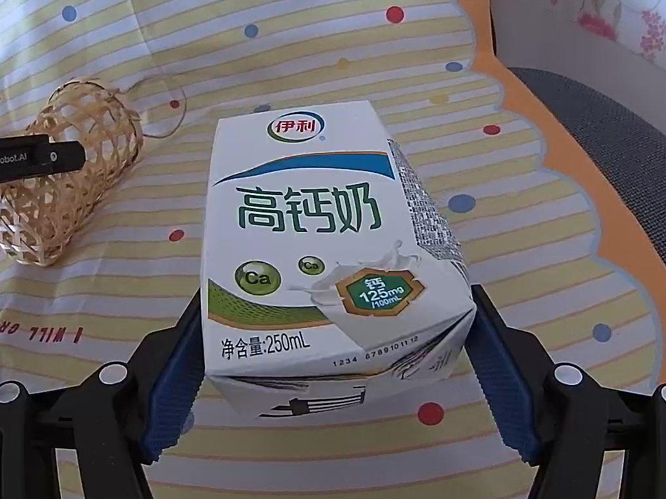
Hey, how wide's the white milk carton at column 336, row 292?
6.9 cm
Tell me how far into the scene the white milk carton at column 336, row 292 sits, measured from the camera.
9.4 cm
